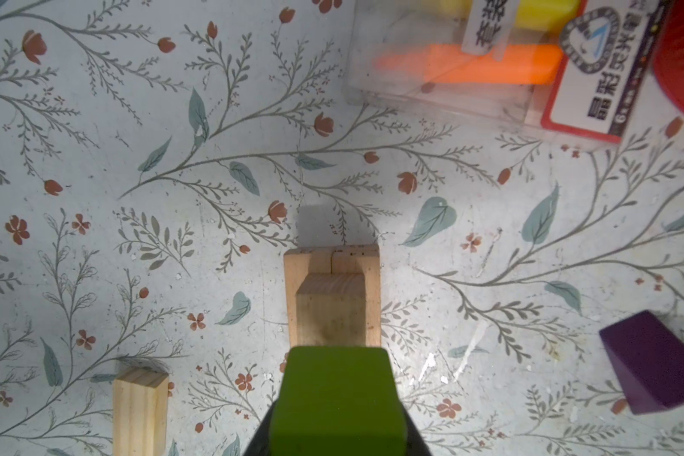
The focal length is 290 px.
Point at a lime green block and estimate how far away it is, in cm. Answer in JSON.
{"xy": [337, 422], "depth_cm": 6.5}
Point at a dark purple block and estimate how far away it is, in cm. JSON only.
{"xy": [663, 376], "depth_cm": 15.1}
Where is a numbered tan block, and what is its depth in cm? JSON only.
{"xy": [140, 387], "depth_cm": 18.6}
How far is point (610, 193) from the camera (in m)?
0.156
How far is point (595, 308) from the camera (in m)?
0.168
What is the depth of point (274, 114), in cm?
16.3
